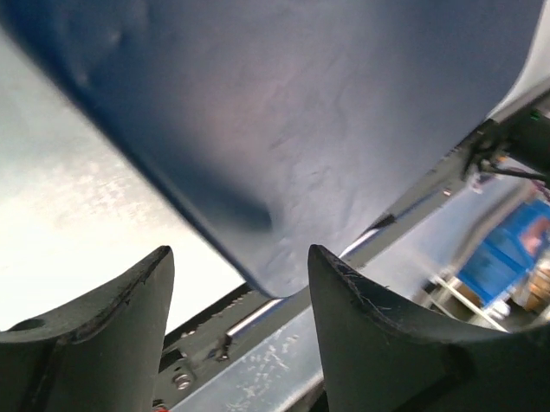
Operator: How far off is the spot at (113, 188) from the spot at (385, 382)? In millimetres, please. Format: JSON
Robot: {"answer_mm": 144}
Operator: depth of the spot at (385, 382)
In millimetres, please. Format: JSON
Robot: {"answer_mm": 69}
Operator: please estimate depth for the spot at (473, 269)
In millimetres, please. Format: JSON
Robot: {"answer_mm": 937}
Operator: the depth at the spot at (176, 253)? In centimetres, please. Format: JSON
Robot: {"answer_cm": 22.9}
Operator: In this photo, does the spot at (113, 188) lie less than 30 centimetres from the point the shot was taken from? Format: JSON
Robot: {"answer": true}
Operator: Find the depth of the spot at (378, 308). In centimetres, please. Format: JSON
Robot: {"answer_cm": 8.5}
